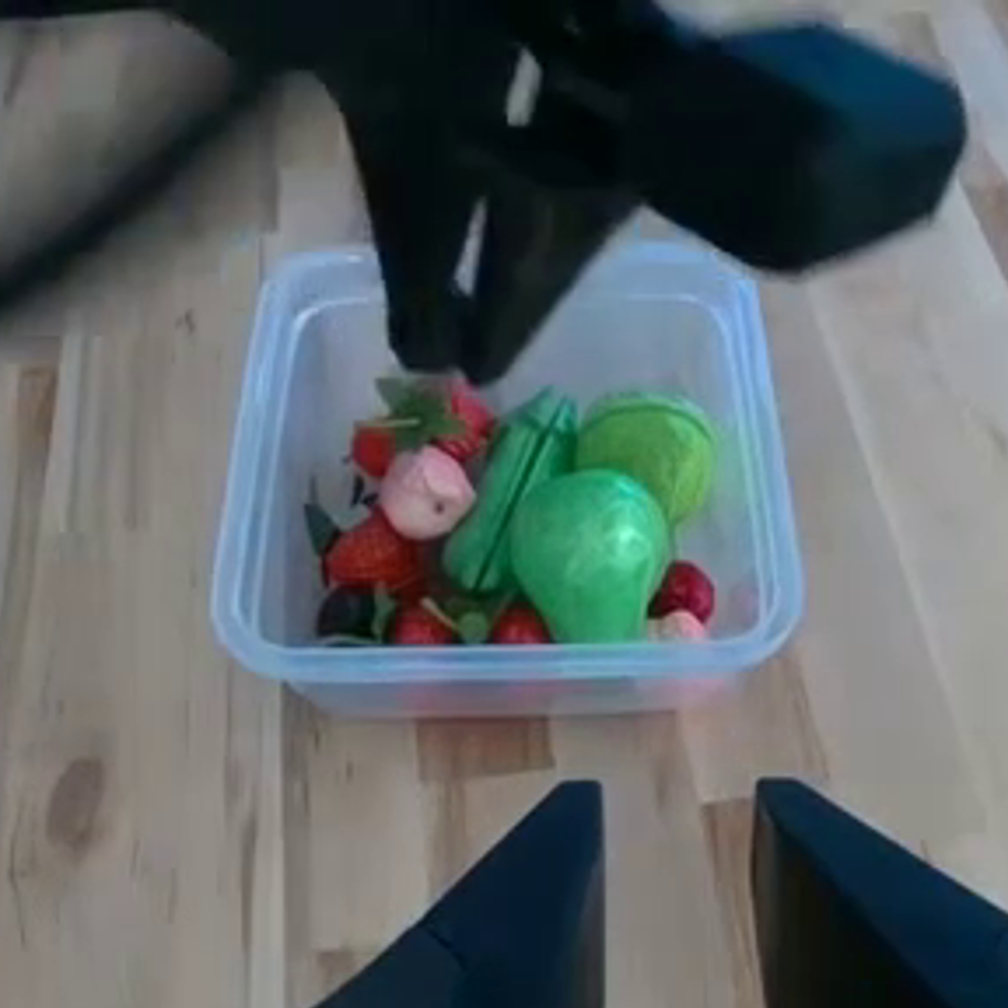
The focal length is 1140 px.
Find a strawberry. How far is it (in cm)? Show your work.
Location: (372, 558)
Edge pixels: (330, 549), (418, 549)
Apparent size = 418 - 330 = 88 px
Real size ~ 3.0 cm
Depth = focal length * real size / apparent size = 1140 * 3.0 / 88 = 38.9 cm
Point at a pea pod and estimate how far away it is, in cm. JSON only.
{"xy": [530, 456], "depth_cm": 38.9}
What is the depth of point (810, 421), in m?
0.447
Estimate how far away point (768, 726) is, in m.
0.379
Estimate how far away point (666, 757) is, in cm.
37.3
